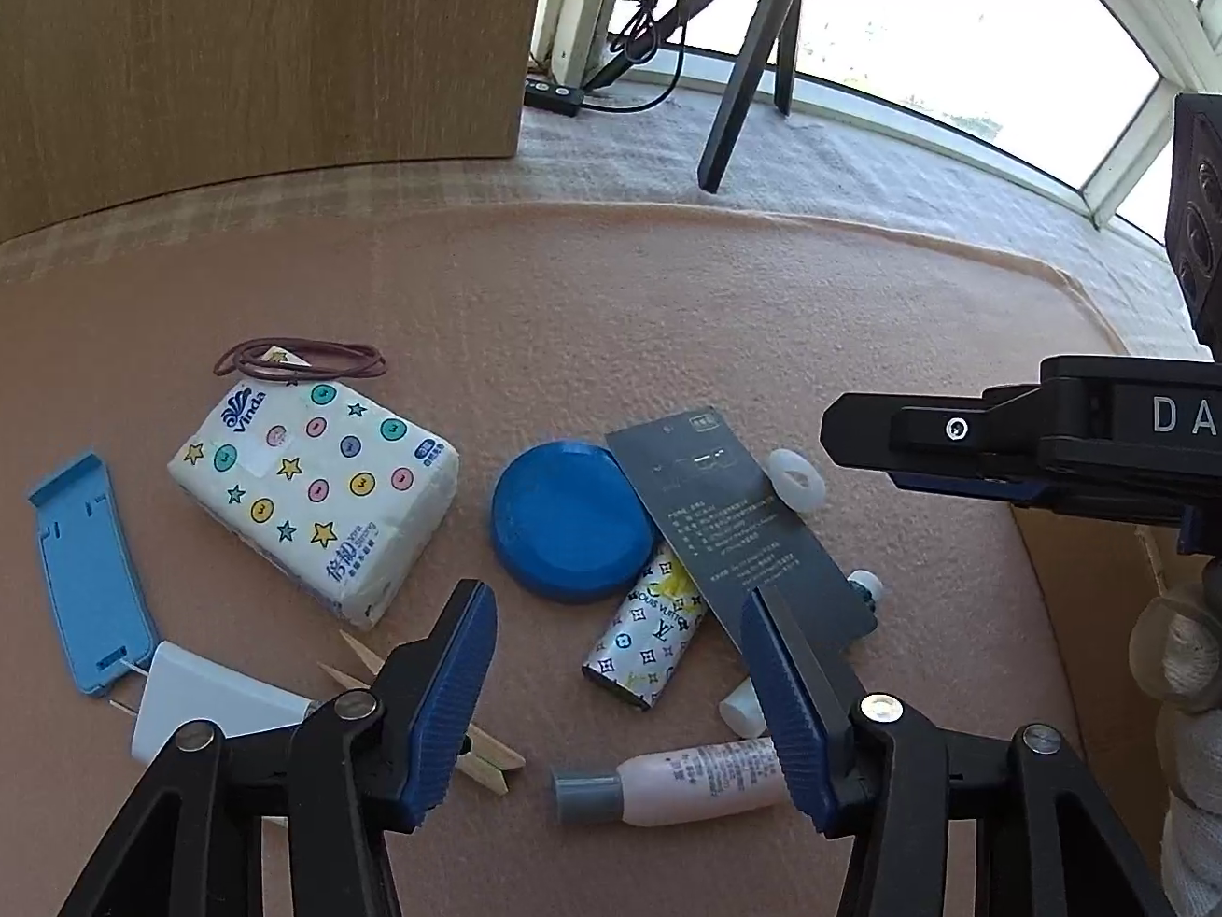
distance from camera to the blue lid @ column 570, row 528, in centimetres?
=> About 16.5 cm
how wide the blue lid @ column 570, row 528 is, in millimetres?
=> About 46 mm
